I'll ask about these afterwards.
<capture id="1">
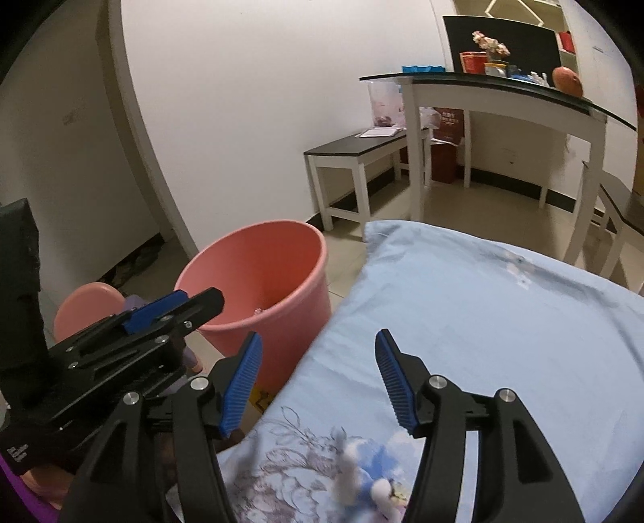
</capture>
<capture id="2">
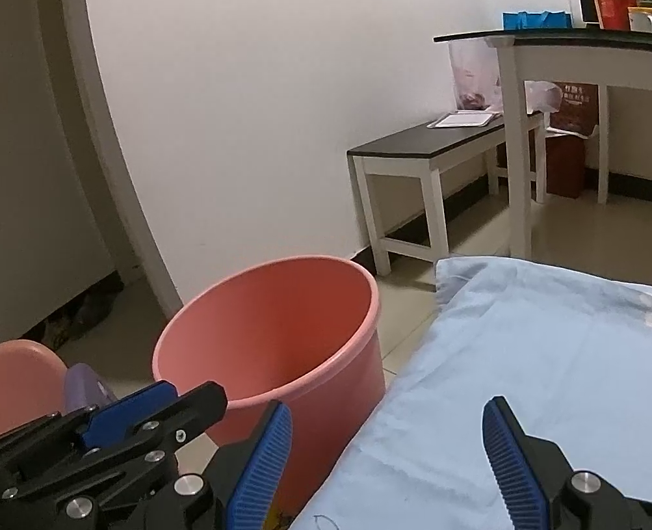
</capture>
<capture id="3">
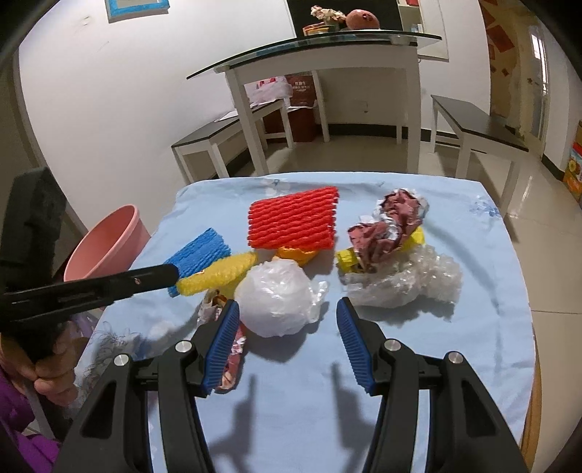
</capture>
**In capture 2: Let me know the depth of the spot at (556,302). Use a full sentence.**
The distance from the camera to the spot at (556,302) comes out to 31.1 cm.

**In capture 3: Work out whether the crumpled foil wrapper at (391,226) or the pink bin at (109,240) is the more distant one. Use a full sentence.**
Of the crumpled foil wrapper at (391,226) and the pink bin at (109,240), the camera is farther from the pink bin.

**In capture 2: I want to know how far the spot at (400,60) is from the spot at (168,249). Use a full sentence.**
Between the spot at (400,60) and the spot at (168,249), the distance is 99.2 cm.

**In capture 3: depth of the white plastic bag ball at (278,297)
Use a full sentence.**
The white plastic bag ball at (278,297) appears at a camera distance of 14.3 cm.

